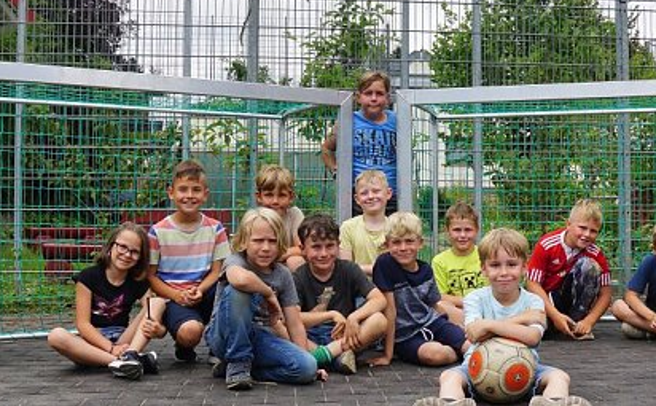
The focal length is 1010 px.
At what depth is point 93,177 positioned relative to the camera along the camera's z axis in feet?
19.8

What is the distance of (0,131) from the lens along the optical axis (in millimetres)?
5845

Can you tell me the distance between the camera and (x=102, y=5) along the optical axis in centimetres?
692

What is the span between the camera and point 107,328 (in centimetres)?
517

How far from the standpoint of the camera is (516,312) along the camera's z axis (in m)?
4.32

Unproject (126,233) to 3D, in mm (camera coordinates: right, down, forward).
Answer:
(-984, 146, 5058)

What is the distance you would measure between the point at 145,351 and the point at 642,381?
243cm

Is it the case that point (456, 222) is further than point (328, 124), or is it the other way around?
point (328, 124)

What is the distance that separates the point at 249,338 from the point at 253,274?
0.95 ft

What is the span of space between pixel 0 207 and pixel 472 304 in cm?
290

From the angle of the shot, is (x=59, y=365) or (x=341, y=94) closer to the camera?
(x=59, y=365)

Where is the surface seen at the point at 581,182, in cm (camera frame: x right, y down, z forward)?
(170, -14, 670)

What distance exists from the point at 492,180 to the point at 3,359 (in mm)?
3186

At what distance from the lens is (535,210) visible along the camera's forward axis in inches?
261

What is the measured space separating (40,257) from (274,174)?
147cm

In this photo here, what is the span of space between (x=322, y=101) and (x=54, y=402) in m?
2.73

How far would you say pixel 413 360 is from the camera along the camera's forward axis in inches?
205

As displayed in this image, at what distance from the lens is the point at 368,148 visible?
638cm

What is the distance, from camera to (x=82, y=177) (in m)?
6.01

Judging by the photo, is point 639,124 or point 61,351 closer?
point 61,351

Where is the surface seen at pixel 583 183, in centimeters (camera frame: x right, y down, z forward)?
(171, -13, 670)
